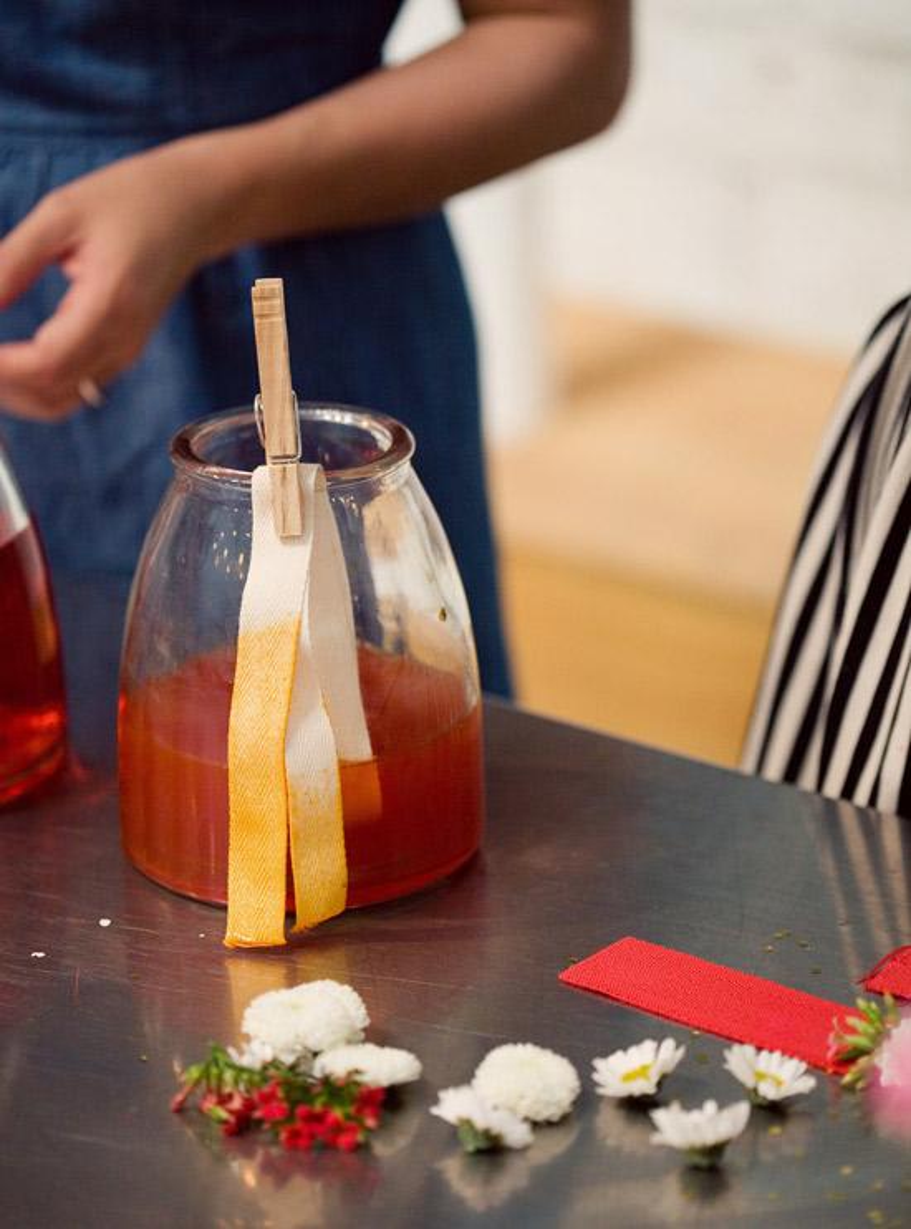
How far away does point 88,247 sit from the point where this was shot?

108.5 centimetres

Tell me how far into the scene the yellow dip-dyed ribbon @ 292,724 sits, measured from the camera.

84.9 centimetres

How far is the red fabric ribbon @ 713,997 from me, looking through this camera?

83.1 centimetres

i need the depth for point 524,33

118.9 centimetres

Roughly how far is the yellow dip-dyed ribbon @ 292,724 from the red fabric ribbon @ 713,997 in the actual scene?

14.0 centimetres

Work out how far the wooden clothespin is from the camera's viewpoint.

83.8 centimetres

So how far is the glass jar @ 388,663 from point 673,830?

10.7 centimetres

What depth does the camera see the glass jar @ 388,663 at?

88.6 centimetres

